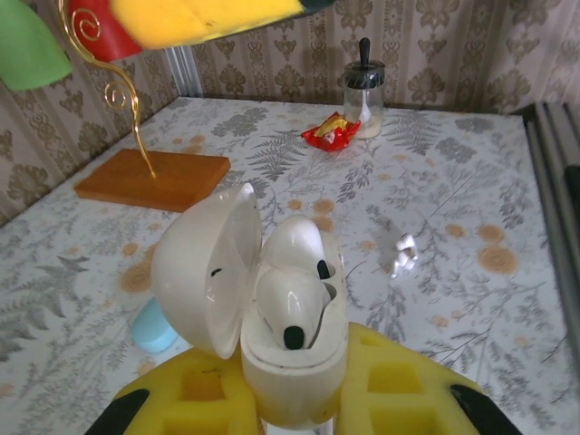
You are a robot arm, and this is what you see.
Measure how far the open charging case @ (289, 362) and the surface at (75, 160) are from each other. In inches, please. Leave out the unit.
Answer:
27.4
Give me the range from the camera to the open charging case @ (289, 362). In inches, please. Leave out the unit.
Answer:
2.3
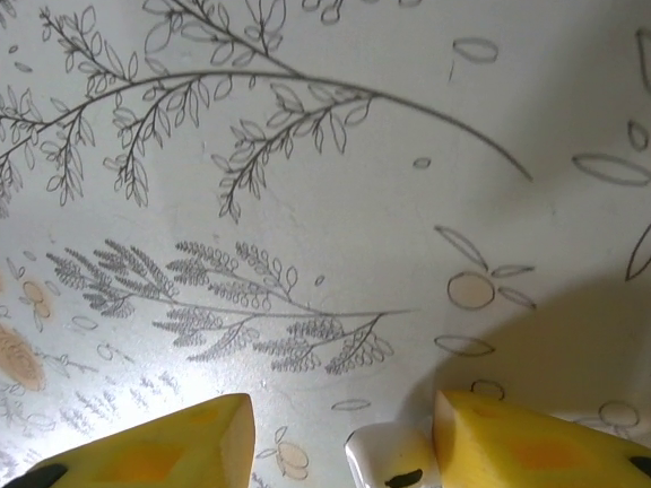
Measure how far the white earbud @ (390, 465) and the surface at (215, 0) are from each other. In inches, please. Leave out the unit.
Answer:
3.9
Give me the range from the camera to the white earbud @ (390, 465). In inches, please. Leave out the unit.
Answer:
3.6
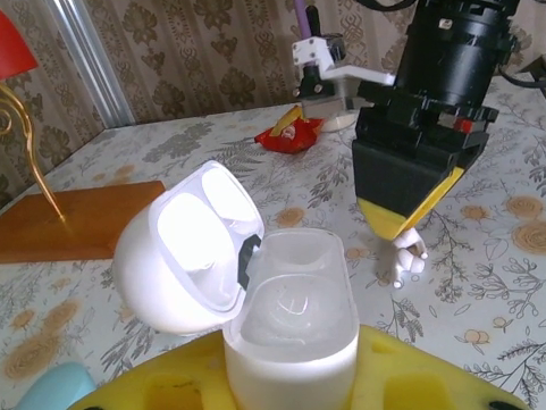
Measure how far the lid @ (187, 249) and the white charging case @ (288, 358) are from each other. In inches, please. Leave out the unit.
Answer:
1.0
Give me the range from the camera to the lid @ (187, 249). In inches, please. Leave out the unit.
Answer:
2.9
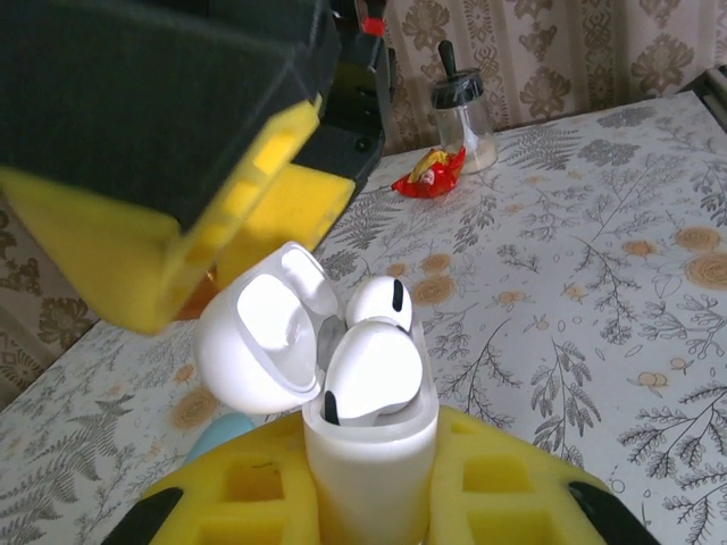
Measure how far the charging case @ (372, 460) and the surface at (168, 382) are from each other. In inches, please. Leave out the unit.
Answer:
15.8
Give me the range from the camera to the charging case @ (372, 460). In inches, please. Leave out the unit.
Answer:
2.4
